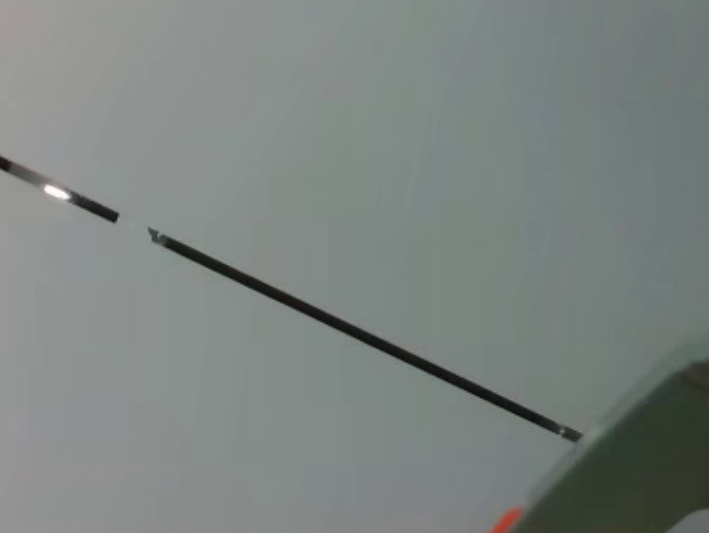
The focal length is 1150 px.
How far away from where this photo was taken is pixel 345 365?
1.413ft

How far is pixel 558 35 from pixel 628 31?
0.027 meters

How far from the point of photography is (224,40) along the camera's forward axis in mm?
425

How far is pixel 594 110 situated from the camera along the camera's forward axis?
43.9cm

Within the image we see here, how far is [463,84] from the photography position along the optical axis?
0.434m

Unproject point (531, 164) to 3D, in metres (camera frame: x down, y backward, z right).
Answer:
(-0.039, -0.437, 0.067)

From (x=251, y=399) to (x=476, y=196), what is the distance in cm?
11.4

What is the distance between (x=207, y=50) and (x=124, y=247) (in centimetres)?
7.8

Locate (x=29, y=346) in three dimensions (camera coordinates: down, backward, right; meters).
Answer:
(0.029, -0.416, -0.117)

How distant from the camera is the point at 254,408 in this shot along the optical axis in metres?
0.426

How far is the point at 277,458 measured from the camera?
426mm

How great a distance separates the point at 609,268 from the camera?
441mm

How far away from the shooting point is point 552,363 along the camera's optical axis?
1.441 ft

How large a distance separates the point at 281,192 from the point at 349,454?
0.101 meters

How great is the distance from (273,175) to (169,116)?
4.3 cm

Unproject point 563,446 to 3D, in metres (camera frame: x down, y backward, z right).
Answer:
(0.069, -0.439, 0.080)

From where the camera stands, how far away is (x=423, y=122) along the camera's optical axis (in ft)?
1.421

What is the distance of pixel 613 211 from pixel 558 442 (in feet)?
0.298
